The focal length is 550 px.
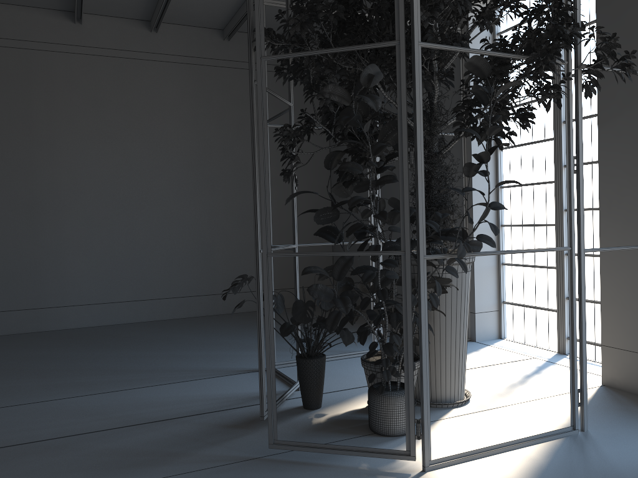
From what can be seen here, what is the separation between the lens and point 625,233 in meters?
4.12

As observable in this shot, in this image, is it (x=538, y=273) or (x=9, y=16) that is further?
(x=9, y=16)

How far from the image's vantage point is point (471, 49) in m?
3.02

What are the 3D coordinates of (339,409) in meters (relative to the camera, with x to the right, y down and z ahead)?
(0.15, 1.22, 3.93)

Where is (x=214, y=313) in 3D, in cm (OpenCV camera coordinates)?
(-158, 114, 838)

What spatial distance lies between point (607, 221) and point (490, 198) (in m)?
1.87

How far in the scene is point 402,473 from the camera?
9.53 ft

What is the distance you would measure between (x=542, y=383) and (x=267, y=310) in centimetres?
258

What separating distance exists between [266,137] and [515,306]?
3.95 metres

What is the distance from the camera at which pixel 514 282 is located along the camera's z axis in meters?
5.94

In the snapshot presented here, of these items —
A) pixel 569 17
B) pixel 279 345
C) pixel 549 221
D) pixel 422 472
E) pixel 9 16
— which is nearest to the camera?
pixel 422 472

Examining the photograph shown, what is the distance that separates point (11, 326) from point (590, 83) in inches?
284

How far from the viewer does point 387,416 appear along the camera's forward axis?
134 inches

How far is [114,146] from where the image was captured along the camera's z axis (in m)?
7.77

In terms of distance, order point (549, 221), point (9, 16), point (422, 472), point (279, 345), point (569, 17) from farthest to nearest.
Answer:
point (9, 16)
point (279, 345)
point (549, 221)
point (569, 17)
point (422, 472)

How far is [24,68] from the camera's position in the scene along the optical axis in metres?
7.30

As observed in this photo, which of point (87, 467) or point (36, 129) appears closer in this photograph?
point (87, 467)

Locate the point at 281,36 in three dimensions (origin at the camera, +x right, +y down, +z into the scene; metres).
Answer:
(-0.23, -1.28, 3.49)

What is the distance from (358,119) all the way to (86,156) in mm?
5830

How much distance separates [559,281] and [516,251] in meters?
2.52

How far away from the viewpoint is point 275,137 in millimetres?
8741

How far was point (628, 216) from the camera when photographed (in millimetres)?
4088

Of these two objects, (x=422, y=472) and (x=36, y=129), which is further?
(x=36, y=129)
